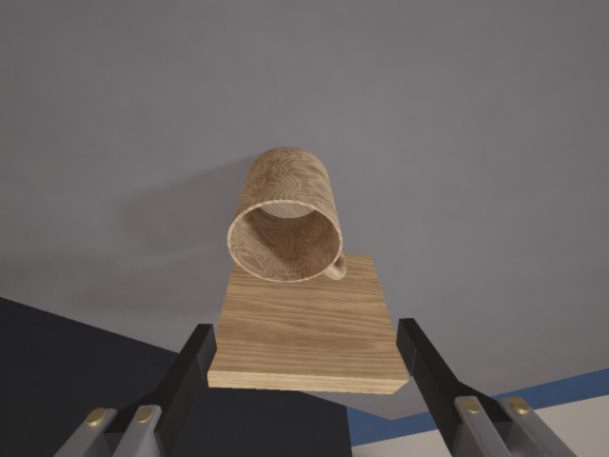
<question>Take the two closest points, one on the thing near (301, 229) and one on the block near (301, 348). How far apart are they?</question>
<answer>about 2.2 centimeters</answer>
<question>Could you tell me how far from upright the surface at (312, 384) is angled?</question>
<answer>about 90°</answer>
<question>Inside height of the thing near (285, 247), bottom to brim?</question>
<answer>about 7.0 centimeters</answer>
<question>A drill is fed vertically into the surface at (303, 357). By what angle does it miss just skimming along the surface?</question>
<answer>about 0°</answer>
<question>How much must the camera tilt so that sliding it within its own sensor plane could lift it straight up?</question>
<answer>about 49°</answer>
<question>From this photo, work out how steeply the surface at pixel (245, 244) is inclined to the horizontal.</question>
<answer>about 89°</answer>
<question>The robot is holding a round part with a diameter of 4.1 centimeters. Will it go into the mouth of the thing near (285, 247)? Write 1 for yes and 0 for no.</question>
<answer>1</answer>
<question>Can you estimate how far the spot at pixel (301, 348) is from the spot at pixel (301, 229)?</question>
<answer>about 9.2 centimeters</answer>
